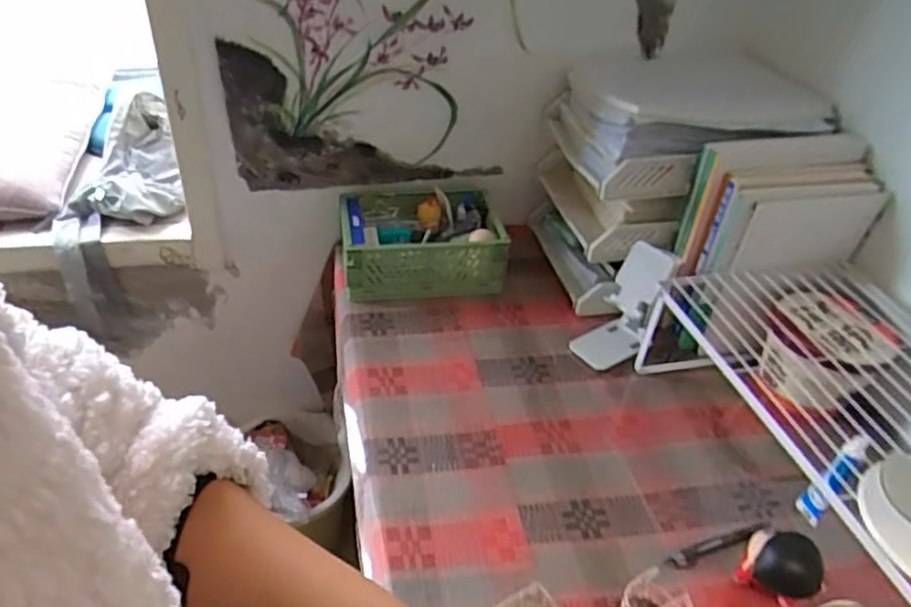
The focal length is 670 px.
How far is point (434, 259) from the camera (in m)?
1.028
